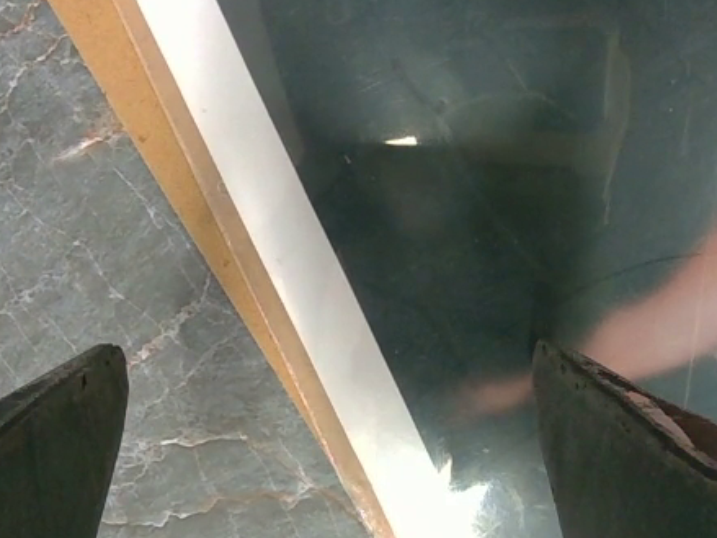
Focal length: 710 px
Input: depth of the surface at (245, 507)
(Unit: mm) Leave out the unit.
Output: 185
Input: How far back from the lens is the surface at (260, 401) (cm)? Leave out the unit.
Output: 17.5
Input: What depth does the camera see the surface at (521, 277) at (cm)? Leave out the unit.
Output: 15.0
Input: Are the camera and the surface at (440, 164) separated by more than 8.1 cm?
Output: Yes
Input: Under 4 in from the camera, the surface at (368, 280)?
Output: No
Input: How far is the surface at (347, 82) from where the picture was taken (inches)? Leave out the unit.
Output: 5.9
